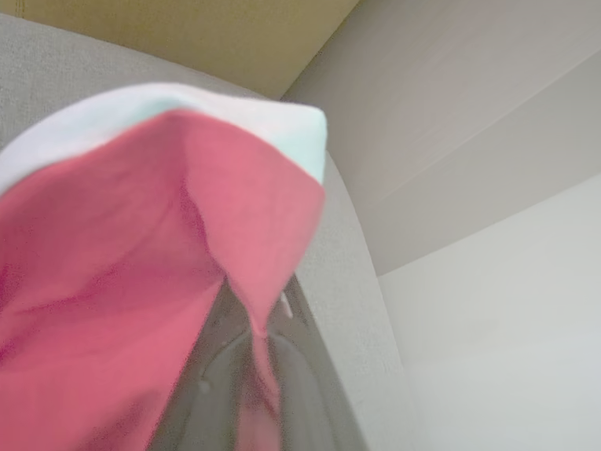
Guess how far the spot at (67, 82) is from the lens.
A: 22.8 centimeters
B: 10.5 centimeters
A: 22.8 centimeters
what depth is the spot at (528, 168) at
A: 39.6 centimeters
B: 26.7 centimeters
A: 39.6 centimeters
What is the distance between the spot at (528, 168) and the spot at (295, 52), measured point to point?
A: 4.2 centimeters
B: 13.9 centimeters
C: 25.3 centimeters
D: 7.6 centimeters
C: 25.3 centimeters
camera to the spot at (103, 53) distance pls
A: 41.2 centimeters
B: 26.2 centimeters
B: 26.2 centimeters
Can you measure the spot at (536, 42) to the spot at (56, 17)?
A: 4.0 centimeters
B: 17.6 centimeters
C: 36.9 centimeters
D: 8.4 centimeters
C: 36.9 centimeters
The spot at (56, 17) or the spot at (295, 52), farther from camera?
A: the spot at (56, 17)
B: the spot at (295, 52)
B: the spot at (295, 52)
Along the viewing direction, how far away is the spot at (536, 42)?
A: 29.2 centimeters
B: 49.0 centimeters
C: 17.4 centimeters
A: 29.2 centimeters
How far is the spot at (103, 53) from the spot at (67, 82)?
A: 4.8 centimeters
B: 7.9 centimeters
A: 4.8 centimeters
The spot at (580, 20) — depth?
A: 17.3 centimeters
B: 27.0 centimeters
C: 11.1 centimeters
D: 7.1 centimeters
B: 27.0 centimeters
